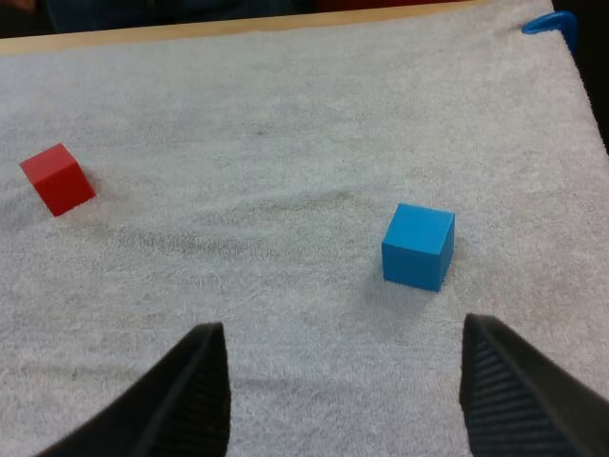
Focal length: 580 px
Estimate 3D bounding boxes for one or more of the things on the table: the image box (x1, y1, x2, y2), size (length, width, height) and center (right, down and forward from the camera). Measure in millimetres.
blue cube: [382, 204, 455, 291], [43, 42, 37], [80, 15, 399] mm

